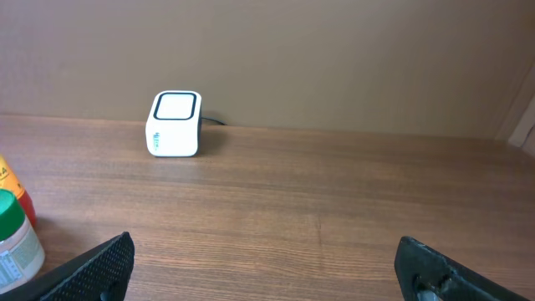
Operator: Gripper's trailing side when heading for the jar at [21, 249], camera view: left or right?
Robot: right
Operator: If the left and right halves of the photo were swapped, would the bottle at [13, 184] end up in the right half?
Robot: yes
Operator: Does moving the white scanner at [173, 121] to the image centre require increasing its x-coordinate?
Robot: yes
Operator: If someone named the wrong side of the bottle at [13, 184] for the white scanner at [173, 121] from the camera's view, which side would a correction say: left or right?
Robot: right
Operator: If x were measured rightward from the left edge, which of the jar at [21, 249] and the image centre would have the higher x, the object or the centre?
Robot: the centre
